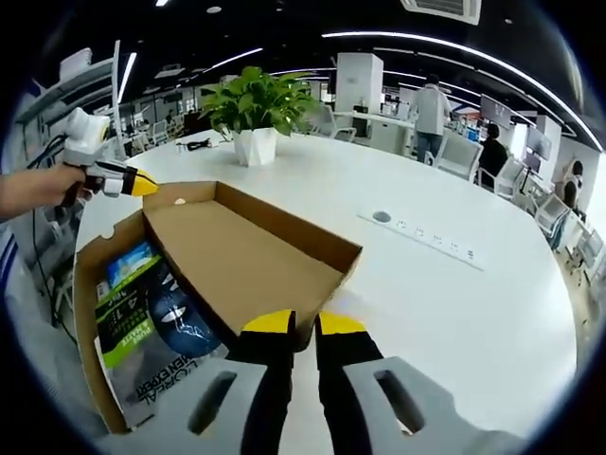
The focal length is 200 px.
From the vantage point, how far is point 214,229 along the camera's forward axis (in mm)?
255

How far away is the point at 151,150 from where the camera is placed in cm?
113.1

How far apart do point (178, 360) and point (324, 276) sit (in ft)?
0.559

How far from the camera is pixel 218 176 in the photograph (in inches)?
22.32

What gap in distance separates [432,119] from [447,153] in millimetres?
660

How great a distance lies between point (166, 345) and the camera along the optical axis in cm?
10.6

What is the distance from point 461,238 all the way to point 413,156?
2688mm

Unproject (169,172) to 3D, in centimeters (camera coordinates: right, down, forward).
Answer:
(-53.1, -20.7, 64.3)

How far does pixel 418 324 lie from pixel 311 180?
0.438 meters

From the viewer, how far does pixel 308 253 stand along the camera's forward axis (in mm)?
253

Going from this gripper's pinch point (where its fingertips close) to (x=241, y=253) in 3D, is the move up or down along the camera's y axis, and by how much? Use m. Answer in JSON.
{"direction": "up", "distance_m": 0.022}

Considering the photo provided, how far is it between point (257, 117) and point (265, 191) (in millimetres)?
244

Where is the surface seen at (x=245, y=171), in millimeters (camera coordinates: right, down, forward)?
(-186, -169, 602)

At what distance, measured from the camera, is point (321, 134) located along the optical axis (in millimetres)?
2848

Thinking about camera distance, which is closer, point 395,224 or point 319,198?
point 395,224

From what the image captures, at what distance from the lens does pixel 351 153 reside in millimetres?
787

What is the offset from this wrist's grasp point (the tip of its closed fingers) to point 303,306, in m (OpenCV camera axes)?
(-0.012, 0.017, 0.038)

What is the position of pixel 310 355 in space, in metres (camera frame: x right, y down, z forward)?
(0.006, 0.141, 0.180)

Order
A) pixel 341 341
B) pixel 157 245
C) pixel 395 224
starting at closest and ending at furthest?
1. pixel 341 341
2. pixel 157 245
3. pixel 395 224

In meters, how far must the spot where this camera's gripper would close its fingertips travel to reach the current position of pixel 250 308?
0.060

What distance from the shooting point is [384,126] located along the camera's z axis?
258.6 centimetres

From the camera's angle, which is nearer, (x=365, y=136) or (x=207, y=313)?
(x=207, y=313)

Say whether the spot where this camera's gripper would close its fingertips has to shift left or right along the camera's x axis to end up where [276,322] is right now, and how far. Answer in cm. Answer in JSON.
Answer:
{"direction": "left", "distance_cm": 2.6}

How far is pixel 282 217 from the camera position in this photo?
269 mm

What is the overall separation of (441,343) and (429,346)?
0.80 inches

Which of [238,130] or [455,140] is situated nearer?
[238,130]

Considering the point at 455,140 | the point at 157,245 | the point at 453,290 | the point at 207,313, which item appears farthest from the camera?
the point at 455,140
